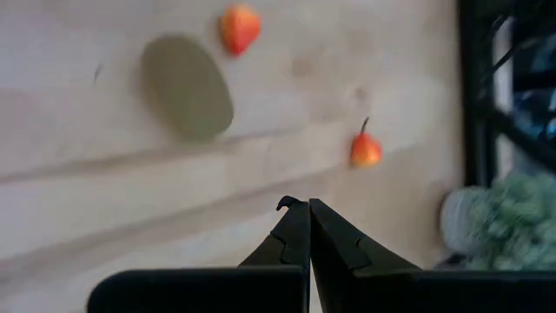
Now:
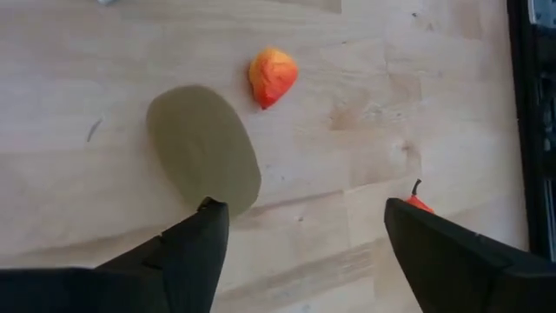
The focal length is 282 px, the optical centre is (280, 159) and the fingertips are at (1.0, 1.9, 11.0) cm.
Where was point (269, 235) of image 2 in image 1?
[242, 159]
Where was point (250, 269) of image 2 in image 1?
[228, 186]
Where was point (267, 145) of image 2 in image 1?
[239, 86]
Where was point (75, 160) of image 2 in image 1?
[85, 96]
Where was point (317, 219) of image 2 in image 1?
[283, 148]
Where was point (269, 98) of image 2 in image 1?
[238, 47]
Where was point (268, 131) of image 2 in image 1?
[240, 75]
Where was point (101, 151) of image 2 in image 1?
[105, 89]
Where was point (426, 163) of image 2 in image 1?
[376, 107]
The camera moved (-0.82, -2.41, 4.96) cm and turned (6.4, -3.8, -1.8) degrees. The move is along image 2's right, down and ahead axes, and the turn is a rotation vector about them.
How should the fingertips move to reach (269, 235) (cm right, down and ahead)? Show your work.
In image 1: (242, 159)
Lens distortion: small
Without the rotation = (242, 159) rotated by (-6.4, 3.8, 1.8) degrees = (260, 190)
Parallax in y = 190 - 235 = -45 px
Pixels from centre = 190 - 159 = 31 px
Depth = (focal length × move down - pixels from centre × move ahead) / parallax = (282 × (-2.41) - 31 × 4.96) / (-45) = (-679.62 - 153.76) / (-45) = -833.38 / (-45) = 18.5 cm
Right of the camera = (x - centre x) × depth / focal length = (269 - 280) × 18.5 / 282 = -0.7 cm
Down from the camera = (y - centre y) × depth / focal length = (235 - 159) × 18.5 / 282 = 5.0 cm
From the fingertips = (right, down, depth) - fingertips = (-0.7, 5.0, 18.5) - (1.0, 1.9, 11.0) = (-1.7, 3.1, 7.5) cm
Between the fingers? no
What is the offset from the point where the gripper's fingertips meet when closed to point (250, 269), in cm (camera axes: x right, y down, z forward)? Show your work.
In image 1: (228, 186)
Lens distortion: small
Without the rotation = (228, 186) rotated by (-6.4, 3.8, 1.8) degrees = (245, 216)
Parallax in y = 216 - 269 = -53 px
Pixels from centre = 216 - 159 = 57 px
Depth = (focal length × move down - pixels from centre × move ahead) / parallax = (282 × (-2.41) - 57 × 4.96) / (-53) = (-679.62 - 282.72) / (-53) = -962.34 / (-53) = 18.2 cm
Right of the camera = (x - centre x) × depth / focal length = (250 - 280) × 18.2 / 282 = -1.9 cm
Down from the camera = (y - centre y) × depth / focal length = (269 - 159) × 18.2 / 282 = 7.1 cm
From the fingertips = (right, down, depth) - fingertips = (-1.9, 7.1, 18.2) - (1.0, 1.9, 11.0) = (-2.9, 5.2, 7.2) cm
Between the fingers? no
